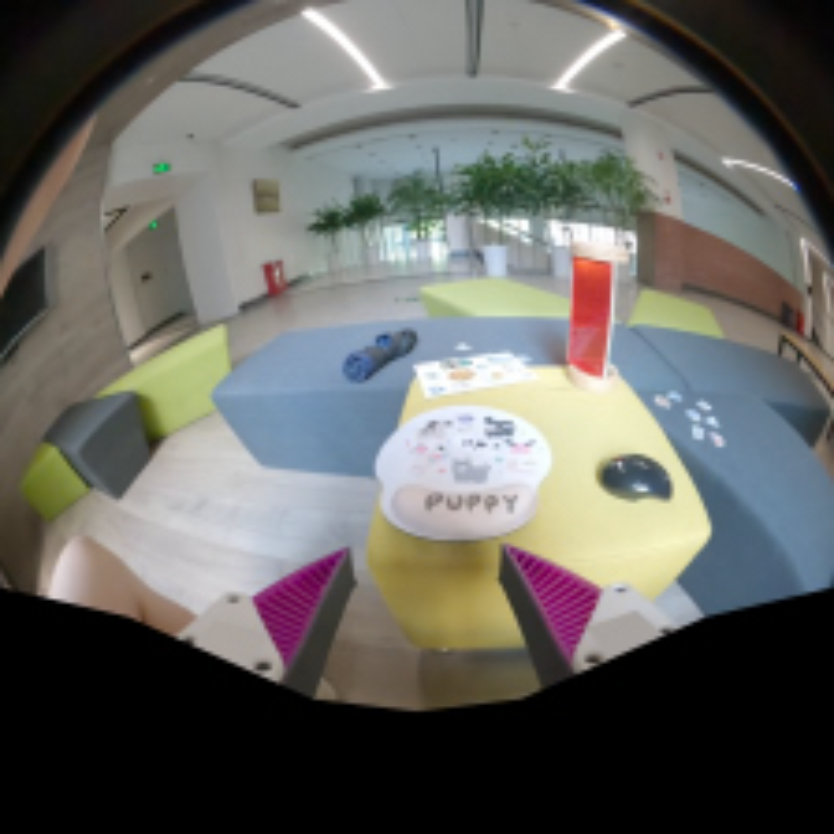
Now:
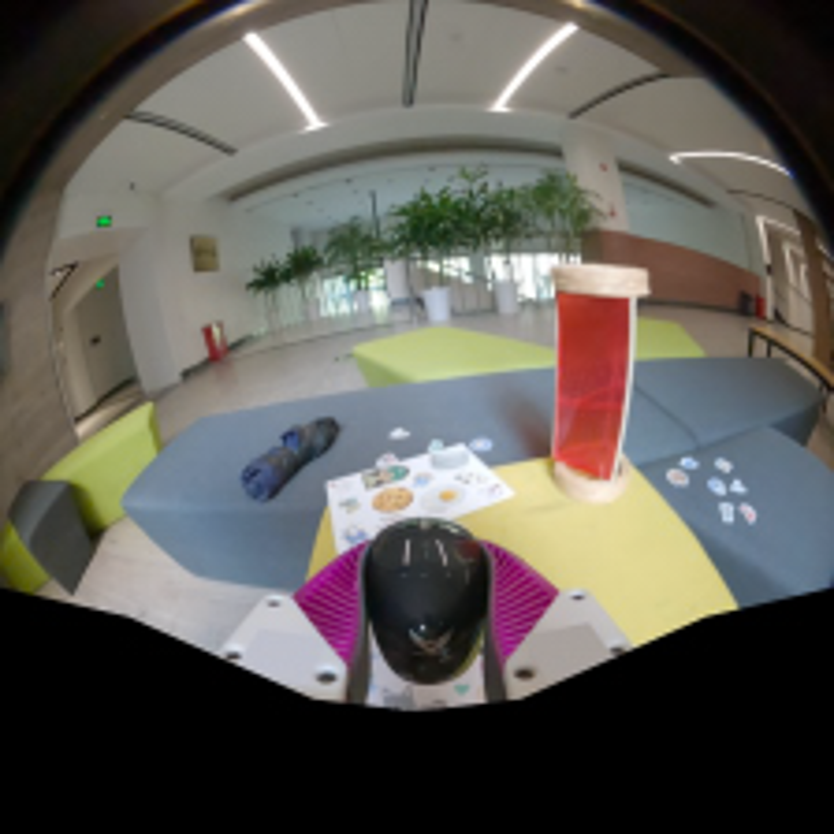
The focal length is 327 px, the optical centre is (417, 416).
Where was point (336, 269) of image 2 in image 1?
[398, 218]
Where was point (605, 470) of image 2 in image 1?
[598, 370]
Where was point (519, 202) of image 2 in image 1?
[578, 176]
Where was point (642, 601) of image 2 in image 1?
[614, 443]
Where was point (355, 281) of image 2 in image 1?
[416, 230]
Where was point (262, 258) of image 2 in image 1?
[325, 203]
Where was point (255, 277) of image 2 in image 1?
[316, 220]
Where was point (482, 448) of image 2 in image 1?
[523, 360]
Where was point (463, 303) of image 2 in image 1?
[520, 262]
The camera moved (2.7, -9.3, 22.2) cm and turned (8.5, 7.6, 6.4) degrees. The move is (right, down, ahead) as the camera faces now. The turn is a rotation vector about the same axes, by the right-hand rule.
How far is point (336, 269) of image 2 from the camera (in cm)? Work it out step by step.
In image 1: (398, 218)
Lens distortion: too large to triangulate
Depth by eye ≈ 554.7 cm
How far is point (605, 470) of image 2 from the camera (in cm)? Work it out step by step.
In image 1: (598, 370)
Lens distortion: too large to triangulate
Depth by eye ≈ 31.4 cm
